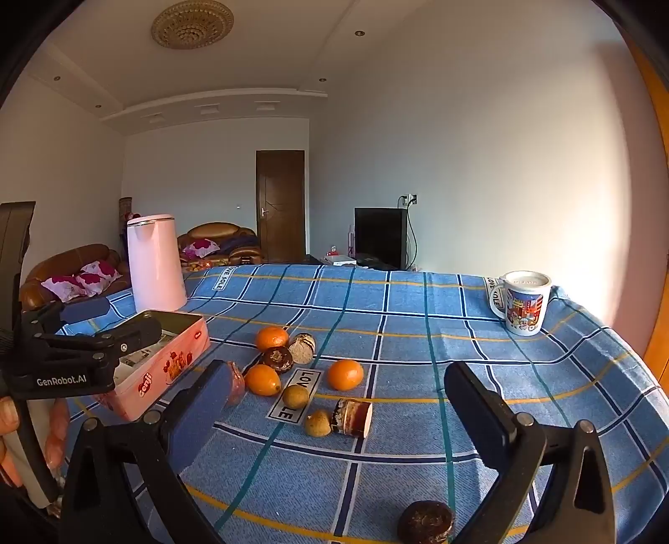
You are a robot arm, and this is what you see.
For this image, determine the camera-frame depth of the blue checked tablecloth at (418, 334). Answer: 39.4 cm
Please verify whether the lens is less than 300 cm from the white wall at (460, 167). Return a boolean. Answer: True
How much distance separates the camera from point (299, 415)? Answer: 23.7 cm
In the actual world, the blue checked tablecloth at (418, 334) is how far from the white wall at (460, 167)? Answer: 133.7 cm
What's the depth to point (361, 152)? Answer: 243.6 cm
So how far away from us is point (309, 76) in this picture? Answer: 255.5 cm
